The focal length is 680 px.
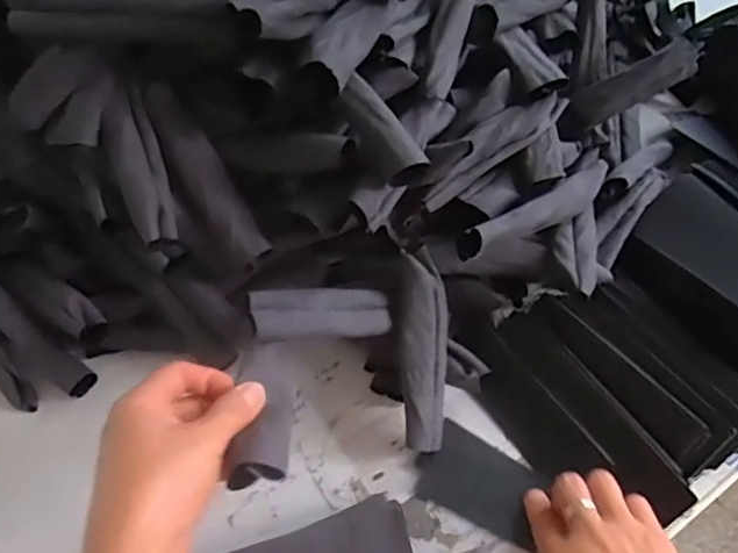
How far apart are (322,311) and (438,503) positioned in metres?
0.16

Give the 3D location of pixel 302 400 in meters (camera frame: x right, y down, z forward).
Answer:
(-0.051, 0.096, 0.531)

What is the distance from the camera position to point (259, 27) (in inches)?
16.25

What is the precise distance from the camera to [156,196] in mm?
495

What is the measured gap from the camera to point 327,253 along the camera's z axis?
1.764 ft

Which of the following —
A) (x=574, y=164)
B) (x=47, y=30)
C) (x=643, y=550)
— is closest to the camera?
(x=643, y=550)

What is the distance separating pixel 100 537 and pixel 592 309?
366 mm

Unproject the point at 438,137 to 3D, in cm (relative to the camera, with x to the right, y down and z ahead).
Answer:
(5.5, -10.9, 53.0)

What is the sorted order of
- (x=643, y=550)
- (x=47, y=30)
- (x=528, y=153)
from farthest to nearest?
1. (x=528, y=153)
2. (x=47, y=30)
3. (x=643, y=550)

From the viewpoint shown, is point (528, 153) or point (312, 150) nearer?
point (312, 150)

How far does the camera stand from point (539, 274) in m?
0.52

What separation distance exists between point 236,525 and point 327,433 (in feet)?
0.29

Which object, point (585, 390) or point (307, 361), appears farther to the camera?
point (307, 361)

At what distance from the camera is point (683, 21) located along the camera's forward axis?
739 millimetres

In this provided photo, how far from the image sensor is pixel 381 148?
462 millimetres

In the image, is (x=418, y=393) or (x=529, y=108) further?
(x=529, y=108)

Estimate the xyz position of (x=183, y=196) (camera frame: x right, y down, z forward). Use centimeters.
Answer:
(-13.7, -5.9, 51.0)

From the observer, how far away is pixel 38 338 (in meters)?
0.55

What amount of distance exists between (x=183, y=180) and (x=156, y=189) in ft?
0.07

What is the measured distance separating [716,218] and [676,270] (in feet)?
0.21

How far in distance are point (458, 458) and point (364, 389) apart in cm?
9.2

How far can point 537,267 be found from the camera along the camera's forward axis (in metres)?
0.52

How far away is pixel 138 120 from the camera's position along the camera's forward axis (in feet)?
1.63
